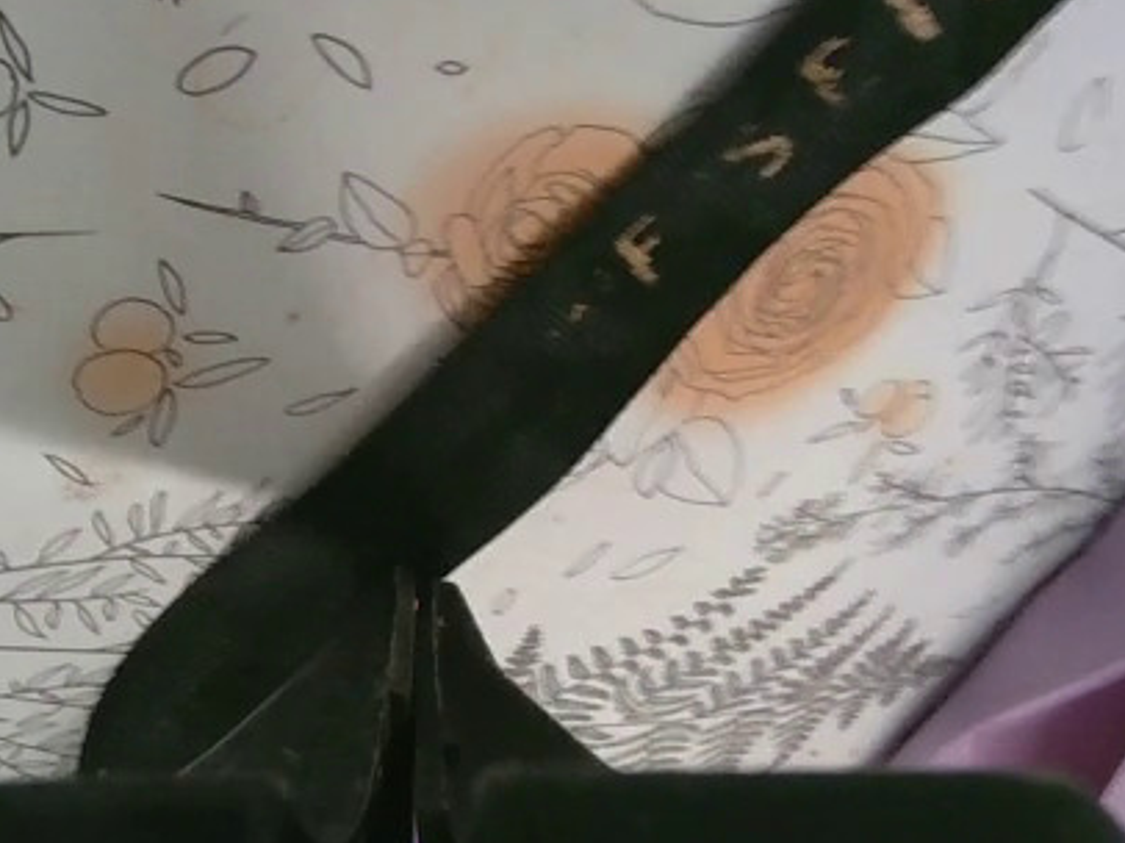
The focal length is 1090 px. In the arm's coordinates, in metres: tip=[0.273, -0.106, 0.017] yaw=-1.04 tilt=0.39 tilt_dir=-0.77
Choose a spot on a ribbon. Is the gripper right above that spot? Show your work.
Ribbon: pixel (791, 137)
Where the gripper would land: (398, 562)
Offset right in the image: about 0.050 m
Offset up in the image: about 0.056 m
Image right, in the arm's axes = (cos(yaw), sin(yaw)) = (cos(-1.04), sin(-1.04)) = (0.506, -0.862)
Image up, in the arm's axes = (-sin(yaw), cos(yaw)) = (0.862, 0.506)
Move = offset right * image right + offset up * image up = 0.050 * (0.506, -0.862) + 0.056 * (0.862, 0.506) = (0.074, -0.015) m
New position = tip + move = (0.273, -0.106) + (0.074, -0.015) = (0.347, -0.121) m
Distance to move = sqrt(0.074^2 + (-0.015)^2) = 0.076 m
Lined up (within 0.02 m)? 0.076 >= 0.02, so no
